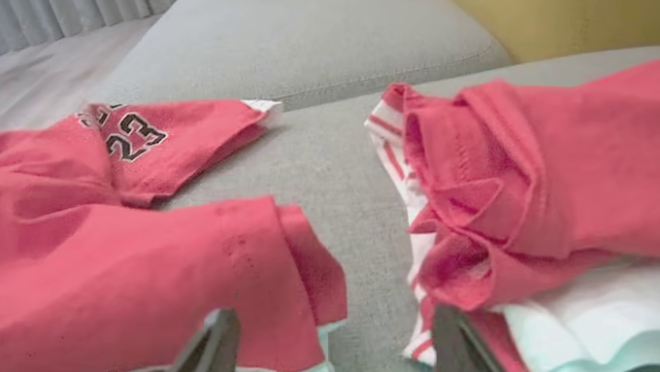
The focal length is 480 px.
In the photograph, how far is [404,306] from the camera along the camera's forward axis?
0.174m

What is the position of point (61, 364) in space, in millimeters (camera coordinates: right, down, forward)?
(-85, 55, 141)

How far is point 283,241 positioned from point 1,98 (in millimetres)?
2710

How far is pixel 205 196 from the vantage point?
269 millimetres

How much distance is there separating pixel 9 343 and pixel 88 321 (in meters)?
0.025

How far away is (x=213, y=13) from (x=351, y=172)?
2.255 ft

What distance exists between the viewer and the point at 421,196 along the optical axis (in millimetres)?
218

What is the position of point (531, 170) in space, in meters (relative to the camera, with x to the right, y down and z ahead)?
(0.061, -0.004, 0.149)

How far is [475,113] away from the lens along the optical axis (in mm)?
195

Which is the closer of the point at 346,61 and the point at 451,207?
the point at 451,207

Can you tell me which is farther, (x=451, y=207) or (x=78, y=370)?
(x=451, y=207)

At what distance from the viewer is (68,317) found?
0.459ft

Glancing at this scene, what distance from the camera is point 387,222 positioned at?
219mm

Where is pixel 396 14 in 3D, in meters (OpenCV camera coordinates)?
(0.085, -0.216, 0.668)

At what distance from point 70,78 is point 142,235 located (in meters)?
2.579

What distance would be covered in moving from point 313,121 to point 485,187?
214 mm

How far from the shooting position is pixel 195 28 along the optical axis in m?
0.780

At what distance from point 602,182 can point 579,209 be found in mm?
20

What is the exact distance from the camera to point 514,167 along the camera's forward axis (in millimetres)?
174

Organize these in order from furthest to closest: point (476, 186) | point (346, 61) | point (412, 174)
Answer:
point (346, 61) → point (412, 174) → point (476, 186)

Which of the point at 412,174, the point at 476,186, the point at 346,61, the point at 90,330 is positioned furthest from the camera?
the point at 346,61

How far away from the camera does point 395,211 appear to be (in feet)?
0.745
